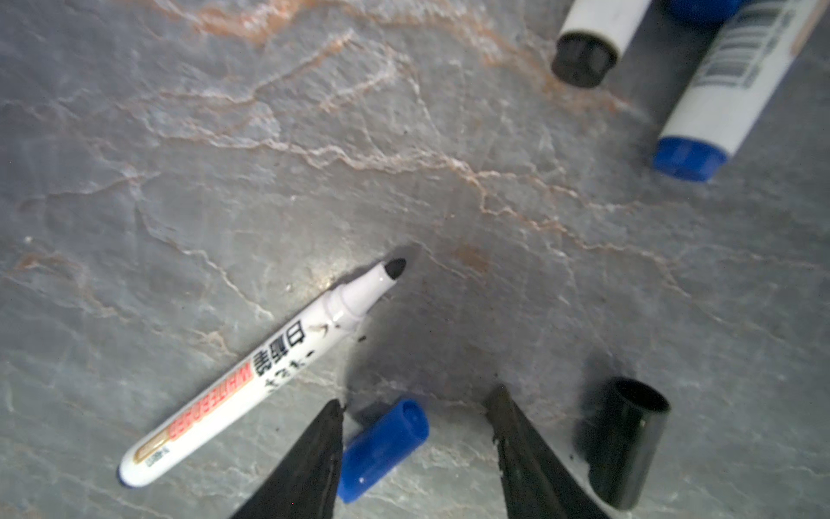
- Measuring horizontal pixel position from the image's left edge, is the blue cap at pixel (384, 444) nearer to that edge than the black pen cap at pixel (632, 422)?
= yes
- Someone sharing the camera's viewpoint is told to glance toward the black pen cap at pixel (632, 422). With 12 o'clock straight ahead, should they glance nearer 3 o'clock or 9 o'clock?
= 3 o'clock
